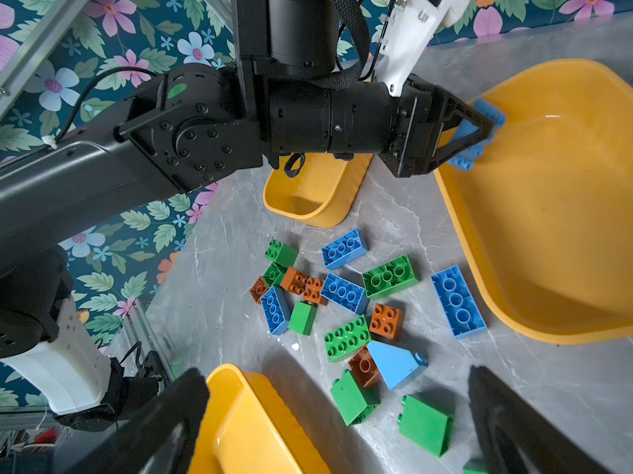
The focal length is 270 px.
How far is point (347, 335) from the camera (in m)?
0.326
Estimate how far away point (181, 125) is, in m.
0.161
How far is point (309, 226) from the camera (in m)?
0.465
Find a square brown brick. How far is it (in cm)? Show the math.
Pixel: (386, 323)
Opposite edges: (372, 317), (401, 325)
Span in the image = √((401 − 372)² + (325 − 317)²) = 30 px
Real span ≈ 3.4 cm
Distance from the camera = focal length × real span / span in the image = 270 × 3.4 / 30 = 30.6 cm
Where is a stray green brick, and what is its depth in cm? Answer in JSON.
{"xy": [423, 422], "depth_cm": 24.1}
